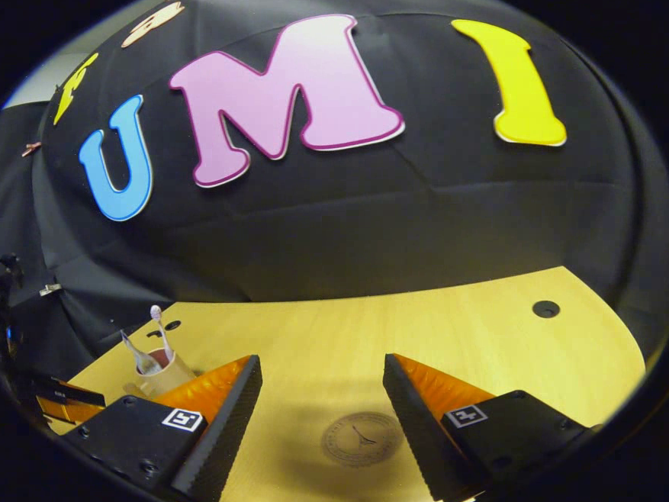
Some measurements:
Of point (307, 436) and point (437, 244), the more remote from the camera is point (437, 244).
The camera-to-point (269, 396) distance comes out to 27cm.
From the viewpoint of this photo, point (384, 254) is 43cm away.
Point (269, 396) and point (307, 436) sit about 9cm from each other.
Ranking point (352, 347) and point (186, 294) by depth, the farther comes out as point (186, 294).
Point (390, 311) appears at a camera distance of 42cm.
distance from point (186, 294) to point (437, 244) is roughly 64cm
